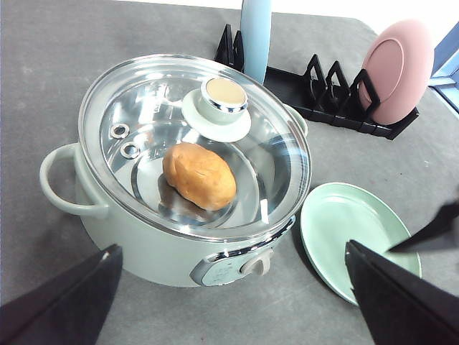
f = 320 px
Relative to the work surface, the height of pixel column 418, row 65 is 6.7 inches.
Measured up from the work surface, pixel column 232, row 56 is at 3.0 inches.
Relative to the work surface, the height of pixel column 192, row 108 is 6.8 inches.
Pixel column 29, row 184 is 0.0 inches above the work surface.
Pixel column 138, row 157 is 2.1 inches above the work surface.
